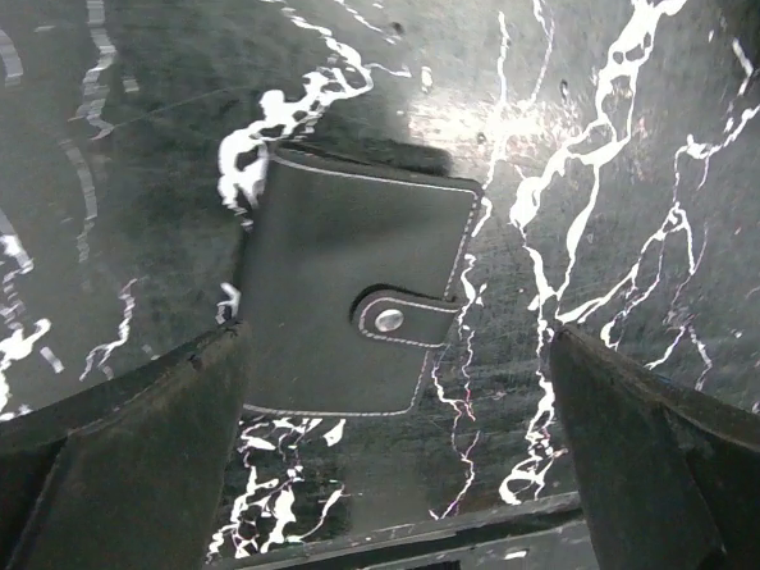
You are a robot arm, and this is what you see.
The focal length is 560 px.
**Question:** What's the grasp width for the black card holder at column 351, row 261 in centimetres? No need to be exact.
**Answer:** 8 cm

**Question:** Range to the black card holder at column 351, row 261 in centimetres? No need to be exact.
**Answer:** 19 cm

